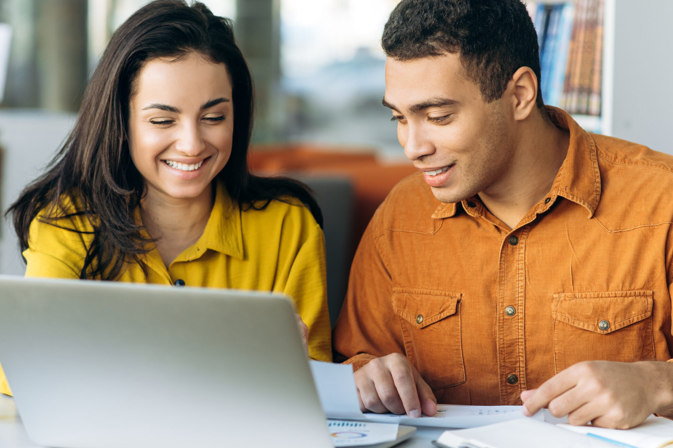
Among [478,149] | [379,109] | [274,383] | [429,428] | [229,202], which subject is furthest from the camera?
[379,109]

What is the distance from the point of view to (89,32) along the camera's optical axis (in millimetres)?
8756

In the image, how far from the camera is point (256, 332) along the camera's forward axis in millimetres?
831

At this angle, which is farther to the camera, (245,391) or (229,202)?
(229,202)

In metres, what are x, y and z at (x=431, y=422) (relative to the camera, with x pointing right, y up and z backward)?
(0.13, -0.27, -1.09)

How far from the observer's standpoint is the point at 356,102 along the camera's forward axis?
877cm

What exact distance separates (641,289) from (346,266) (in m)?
0.97

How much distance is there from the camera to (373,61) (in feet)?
28.8

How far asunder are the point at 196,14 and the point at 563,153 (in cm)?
74

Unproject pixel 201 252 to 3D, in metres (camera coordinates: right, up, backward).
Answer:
(-0.25, -0.05, -1.54)

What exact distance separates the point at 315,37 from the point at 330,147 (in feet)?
8.24

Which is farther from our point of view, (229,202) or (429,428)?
(229,202)

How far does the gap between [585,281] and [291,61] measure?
8.00 meters

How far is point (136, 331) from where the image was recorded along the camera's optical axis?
0.87 meters

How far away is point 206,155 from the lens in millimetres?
1502

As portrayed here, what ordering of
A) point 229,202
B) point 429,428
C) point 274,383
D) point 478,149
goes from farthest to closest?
point 229,202
point 478,149
point 429,428
point 274,383

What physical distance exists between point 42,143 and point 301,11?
5.99 m

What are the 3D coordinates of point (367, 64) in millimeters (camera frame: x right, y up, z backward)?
(337, 1727, -8781)

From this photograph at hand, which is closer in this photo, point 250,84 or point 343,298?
point 250,84

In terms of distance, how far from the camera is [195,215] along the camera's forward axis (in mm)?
1622

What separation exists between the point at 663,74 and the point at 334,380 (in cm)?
122

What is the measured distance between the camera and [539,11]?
84.1 inches

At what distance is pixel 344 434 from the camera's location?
102 centimetres
